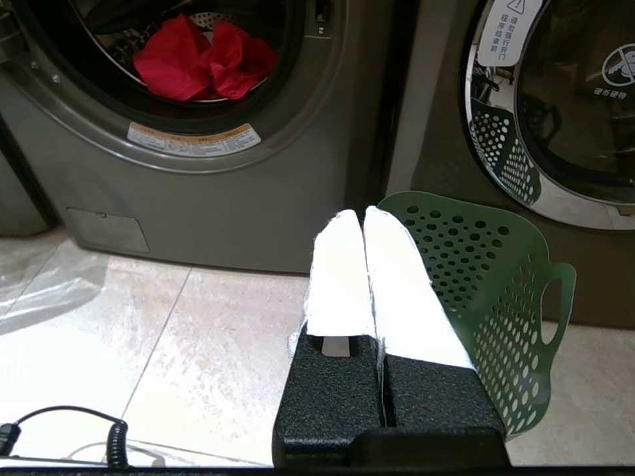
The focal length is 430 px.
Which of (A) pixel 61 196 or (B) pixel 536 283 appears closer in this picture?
(B) pixel 536 283

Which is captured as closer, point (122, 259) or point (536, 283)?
point (536, 283)

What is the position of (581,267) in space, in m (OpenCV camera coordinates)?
(0.492, 0.055, 0.784)

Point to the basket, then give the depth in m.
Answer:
(497, 277), 0.782 m

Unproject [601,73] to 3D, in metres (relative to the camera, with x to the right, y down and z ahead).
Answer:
(0.363, -0.211, 0.535)

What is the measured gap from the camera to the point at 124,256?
1.029 m

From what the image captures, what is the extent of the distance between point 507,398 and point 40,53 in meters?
0.911

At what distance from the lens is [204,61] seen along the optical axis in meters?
0.791

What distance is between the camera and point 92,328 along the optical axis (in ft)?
2.953

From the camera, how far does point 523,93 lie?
569 mm

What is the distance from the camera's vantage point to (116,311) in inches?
36.65

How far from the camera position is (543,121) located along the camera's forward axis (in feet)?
1.954

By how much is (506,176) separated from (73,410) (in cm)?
86.1

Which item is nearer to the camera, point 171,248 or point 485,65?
point 485,65

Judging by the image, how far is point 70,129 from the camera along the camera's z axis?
0.753 m

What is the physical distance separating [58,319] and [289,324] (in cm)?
49.0

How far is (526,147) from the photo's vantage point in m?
0.622

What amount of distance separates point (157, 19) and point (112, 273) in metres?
0.557

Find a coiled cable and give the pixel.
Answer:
(117, 444)
